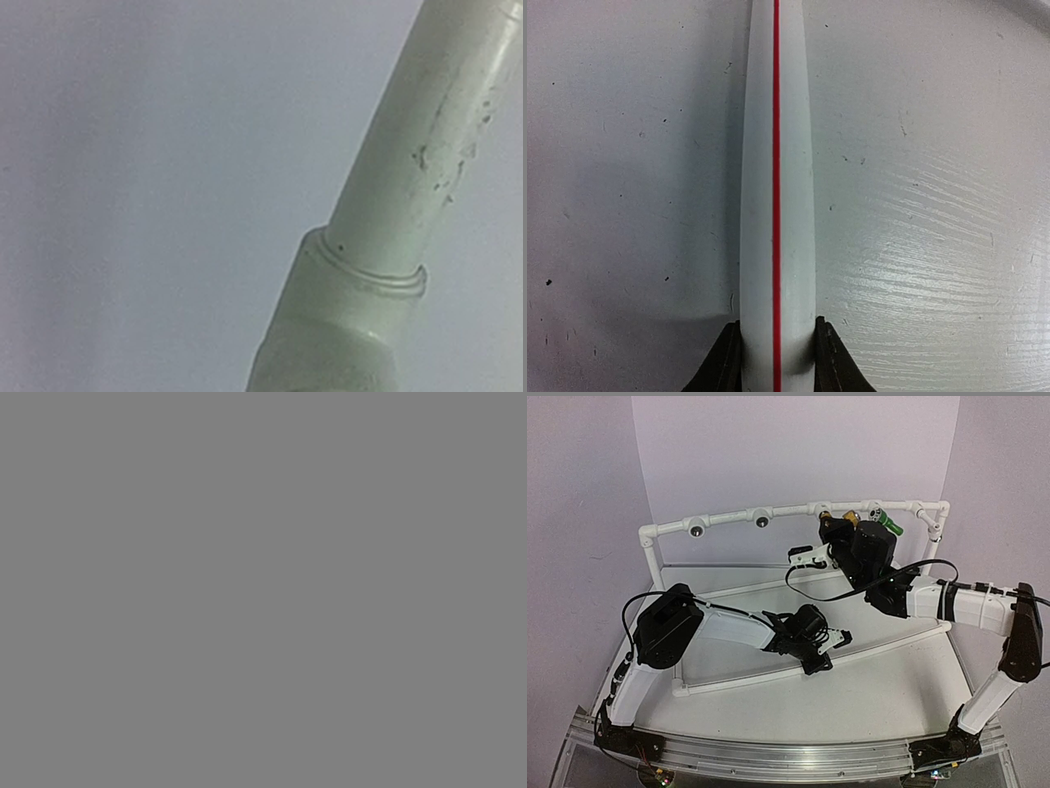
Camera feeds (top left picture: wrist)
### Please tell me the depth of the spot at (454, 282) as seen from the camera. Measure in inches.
Around 19.9 inches.

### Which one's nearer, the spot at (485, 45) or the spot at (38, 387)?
The spot at (485, 45).

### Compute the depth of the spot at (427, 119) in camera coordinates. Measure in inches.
Around 5.0 inches.

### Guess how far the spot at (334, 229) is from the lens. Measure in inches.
Around 5.8 inches.

